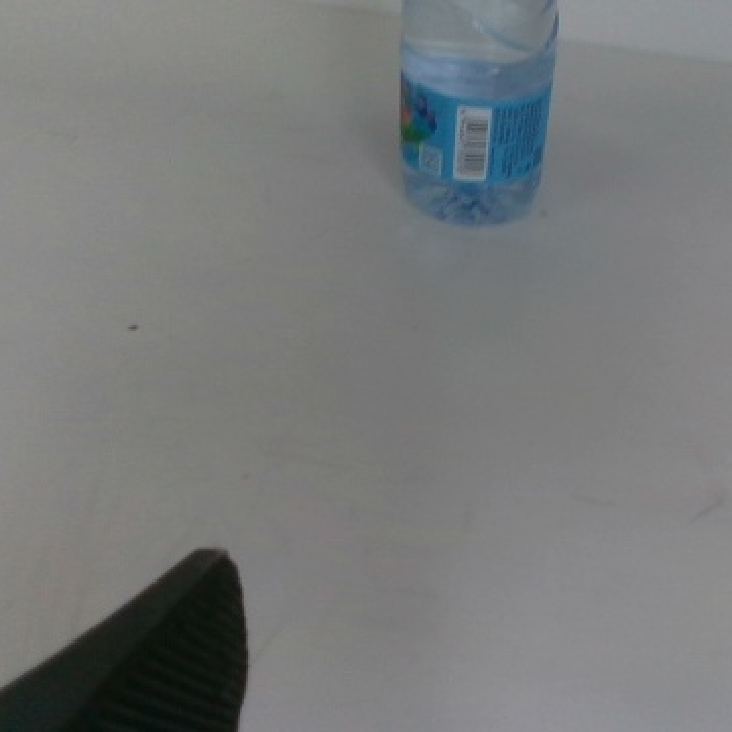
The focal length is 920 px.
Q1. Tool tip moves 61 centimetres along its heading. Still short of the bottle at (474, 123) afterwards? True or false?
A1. false

